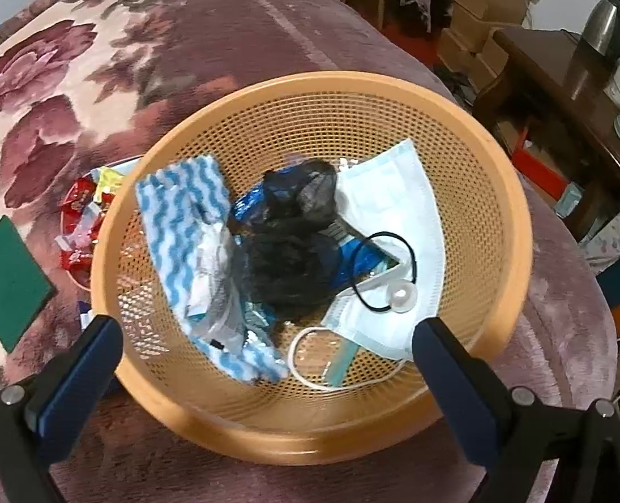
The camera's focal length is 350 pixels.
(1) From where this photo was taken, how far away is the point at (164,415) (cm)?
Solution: ~14.3 cm
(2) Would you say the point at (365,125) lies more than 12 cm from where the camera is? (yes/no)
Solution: Yes
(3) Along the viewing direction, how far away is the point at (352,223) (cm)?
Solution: ~26.6 cm
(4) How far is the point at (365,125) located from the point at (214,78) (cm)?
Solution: ~24.3 cm
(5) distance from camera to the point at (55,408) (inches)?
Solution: ~2.4 in
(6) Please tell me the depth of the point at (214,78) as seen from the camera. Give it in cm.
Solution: ~40.3 cm
